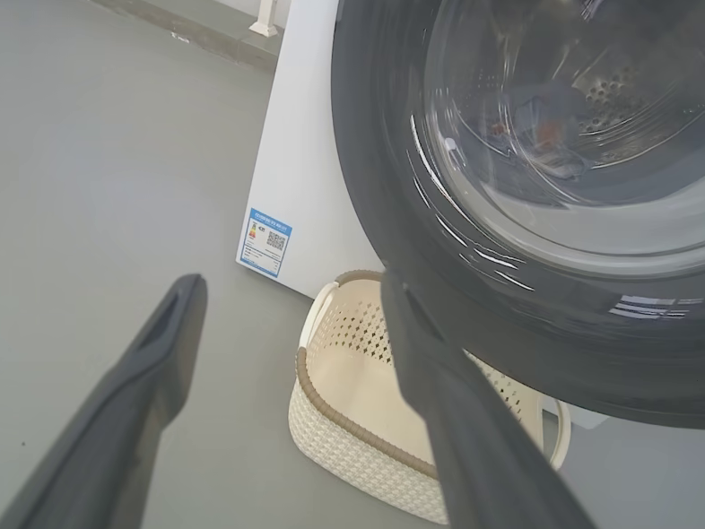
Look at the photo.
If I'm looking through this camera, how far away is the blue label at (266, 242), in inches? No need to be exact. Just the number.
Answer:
24
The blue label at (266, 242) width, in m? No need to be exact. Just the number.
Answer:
0.06
